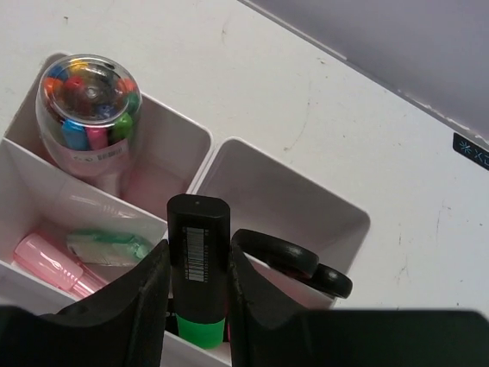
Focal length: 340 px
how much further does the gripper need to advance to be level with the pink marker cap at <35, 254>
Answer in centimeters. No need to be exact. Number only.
5
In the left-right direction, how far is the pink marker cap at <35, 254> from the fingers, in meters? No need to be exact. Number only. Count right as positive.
-0.12
